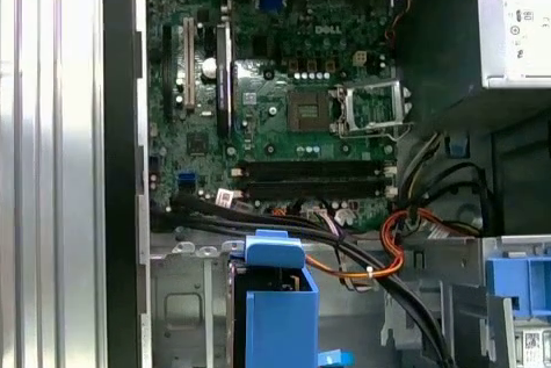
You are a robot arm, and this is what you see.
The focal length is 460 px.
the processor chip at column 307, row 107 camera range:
45 centimeters.
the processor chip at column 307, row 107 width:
4 centimeters.
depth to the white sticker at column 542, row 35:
32 centimeters.
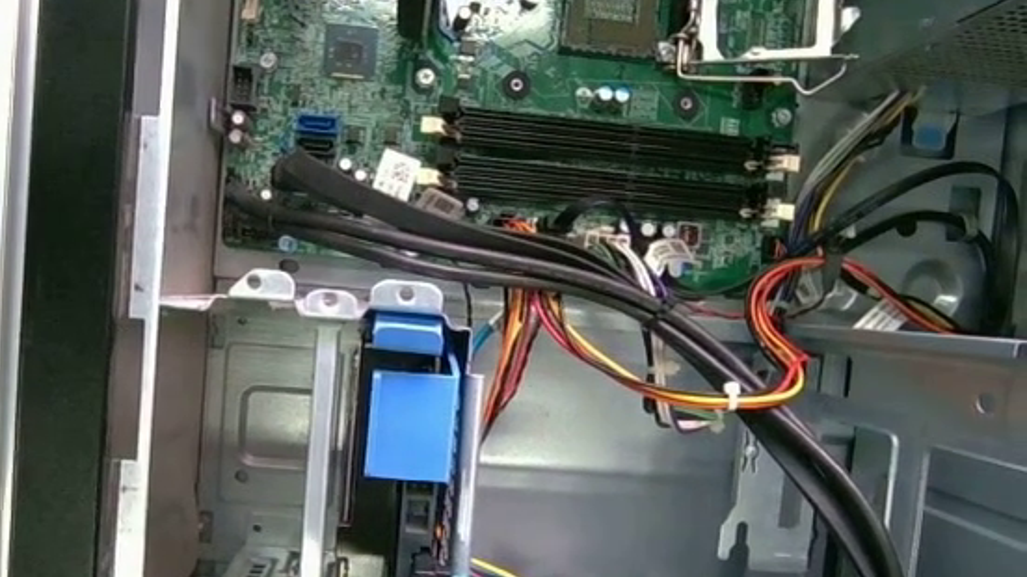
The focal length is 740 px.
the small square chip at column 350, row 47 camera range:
31 centimeters.
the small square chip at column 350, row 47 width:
2 centimeters.
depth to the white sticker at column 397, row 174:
25 centimeters.
